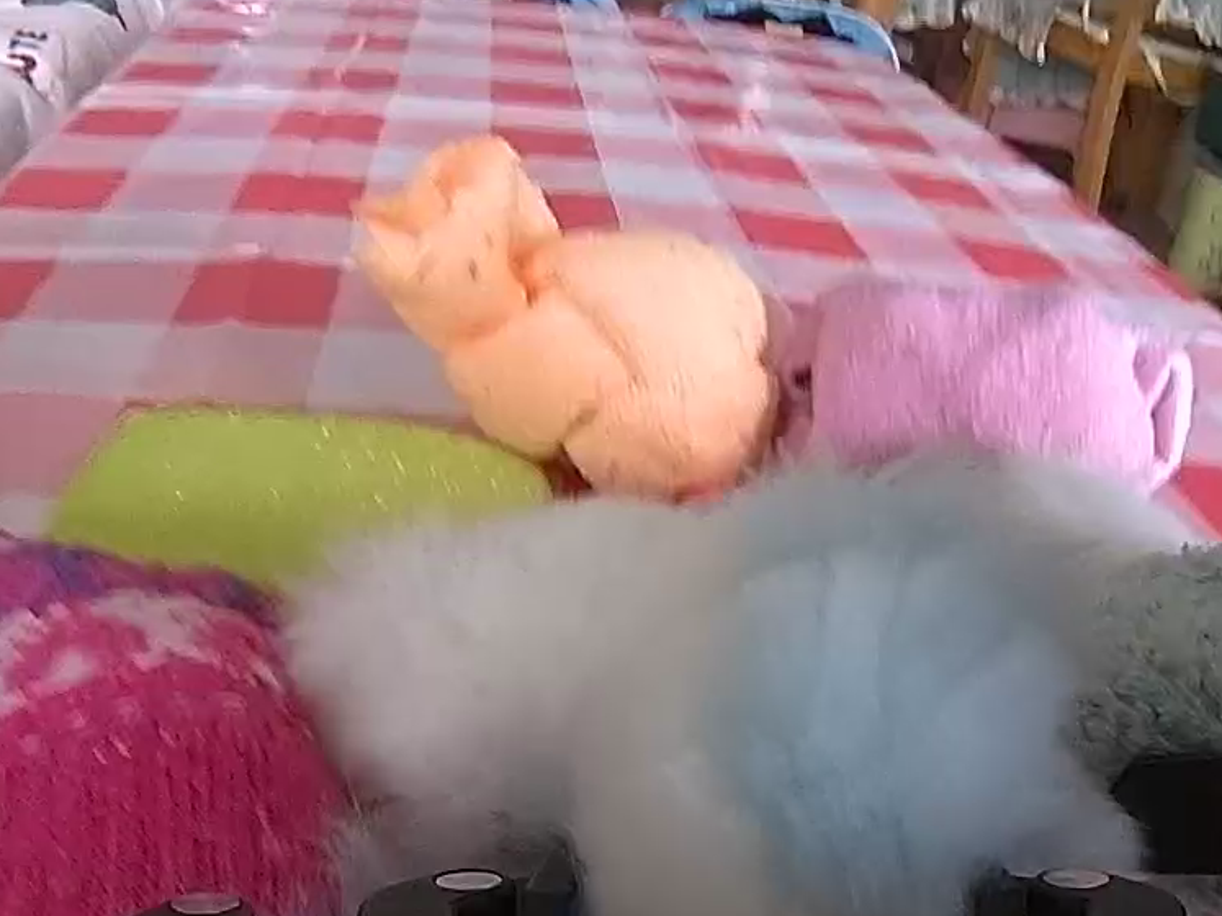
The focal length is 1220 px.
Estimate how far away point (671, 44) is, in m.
0.82
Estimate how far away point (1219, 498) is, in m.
0.36
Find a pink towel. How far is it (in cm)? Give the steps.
Pixel: (890, 368)
Edges: (783, 364), (1192, 399)
Apparent span = sqrt((1192 - 783)^2 + (399 - 364)^2) = 410 px
Physical span ≈ 9.9 cm
Distance from the camera = focal length * physical span / apparent span = 1220 * 9.9 / 410 = 29.5 cm
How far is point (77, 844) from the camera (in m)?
0.12
